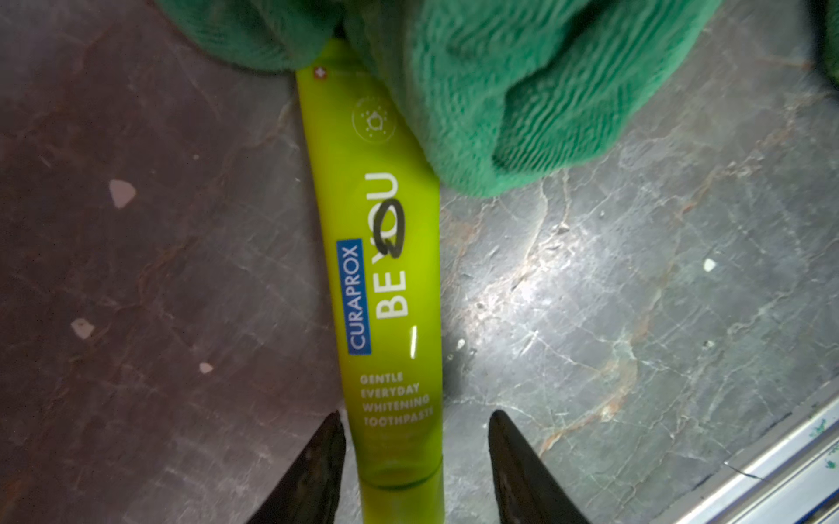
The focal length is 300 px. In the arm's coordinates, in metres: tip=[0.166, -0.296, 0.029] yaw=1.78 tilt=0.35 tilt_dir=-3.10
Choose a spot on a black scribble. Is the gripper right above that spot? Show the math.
Black scribble: at (392, 227)
Spot straight below the gripper: (417, 426)
Gap right in the picture ≈ -0.008 m
Gap up in the picture ≈ 0.060 m
Picture right, in the arm's axes = (cos(yaw), sin(yaw)) = (cos(1.78), sin(1.78)) = (-0.208, 0.978)
Picture up, in the arm's axes = (-sin(yaw), cos(yaw)) = (-0.978, -0.208)
Move = gap right × picture right + gap up × picture up = -0.008 × (-0.208, 0.978) + 0.060 × (-0.978, -0.208) = (-0.057, -0.020) m
Target = tip + move = (0.166, -0.296) + (-0.057, -0.020) = (0.109, -0.316) m
Distance to move = √((-0.057)² + (-0.020)²) = 0.060 m
Lined up (within 0.02 m)? 0.060 ≥ 0.02, so no
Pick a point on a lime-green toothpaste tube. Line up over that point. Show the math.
Lime-green toothpaste tube: at (386, 280)
Spot straight below the gripper: (417, 426)
Gap right in the picture ≈ -0.010 m
Gap up in the picture ≈ 0.045 m
Picture right, in the arm's axes = (cos(yaw), sin(yaw)) = (cos(1.78), sin(1.78)) = (-0.208, 0.978)
Picture up, in the arm's axes = (-sin(yaw), cos(yaw)) = (-0.978, -0.208)
Move = gap right × picture right + gap up × picture up = -0.010 × (-0.208, 0.978) + 0.045 × (-0.978, -0.208) = (-0.042, -0.019) m
Target = tip + move = (0.166, -0.296) + (-0.042, -0.019) = (0.124, -0.315) m
Distance to move = √((-0.042)² + (-0.019)²) = 0.046 m
Lined up to begin with (within 0.02 m)? 0.046 ≥ 0.02, so no
